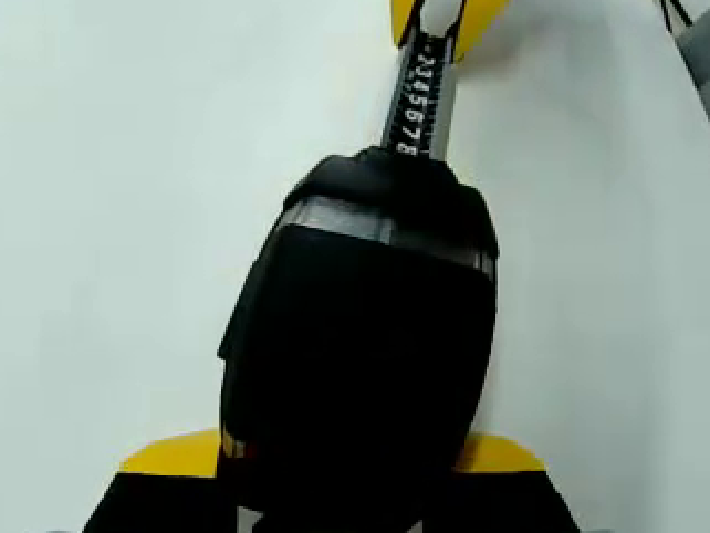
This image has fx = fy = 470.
- How far is the chunky black tape measure case near (359,343) from me, looking through this camera? A rough figure will do. Reply in plain English.
- Somewhere near 3 inches.
- Between the blade near (416,100) and the chunky black tape measure case near (359,343), how far is it? A rough figure will do. Reply in plain English.
- Around 6 inches, point to point.
- For the log: distance between the spot at pixel (609,414) and the spot at pixel (222,308)? A rough figure will do. Reply in plain English.
- Approximately 6 inches.
- Need depth of the blade near (416,100) from the camera. A rough figure will do. Reply in plain English.
- Estimated at 8 inches.
- 9 inches: is the spot at pixel (9,427) farther than that from the camera?
- no
- How much more distant from the viewpoint is the spot at pixel (538,18) than the spot at pixel (609,414)? A rough figure will do. Reply in plain English.
- Close to 5 inches.
- Which one is closer to the lens, the spot at pixel (688,178) or the spot at pixel (222,308), in this image? Reply in plain English.
- The nearer one is the spot at pixel (222,308).
